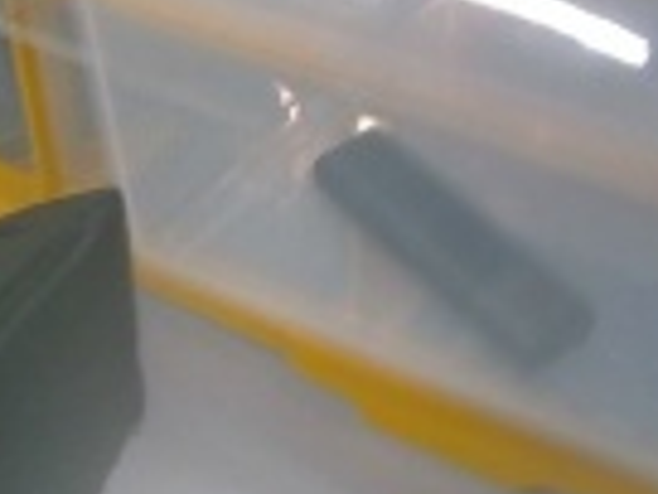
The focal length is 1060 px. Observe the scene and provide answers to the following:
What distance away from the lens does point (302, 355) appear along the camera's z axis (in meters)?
0.324

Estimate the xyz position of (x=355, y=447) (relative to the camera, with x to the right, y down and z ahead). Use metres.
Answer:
(0.009, 0.057, 0.310)

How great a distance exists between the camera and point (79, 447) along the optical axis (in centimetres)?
8.9

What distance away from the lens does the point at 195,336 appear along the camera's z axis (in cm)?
34.6

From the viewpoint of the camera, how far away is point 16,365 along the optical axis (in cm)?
7.9

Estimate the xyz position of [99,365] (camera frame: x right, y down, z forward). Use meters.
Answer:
(-0.018, 0.009, 0.091)

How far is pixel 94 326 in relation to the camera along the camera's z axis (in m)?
0.091

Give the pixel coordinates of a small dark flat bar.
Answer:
(452, 249)

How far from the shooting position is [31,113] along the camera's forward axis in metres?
0.346

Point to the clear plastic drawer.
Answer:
(462, 186)

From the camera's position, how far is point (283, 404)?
0.324m

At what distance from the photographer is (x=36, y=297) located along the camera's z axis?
0.082 m
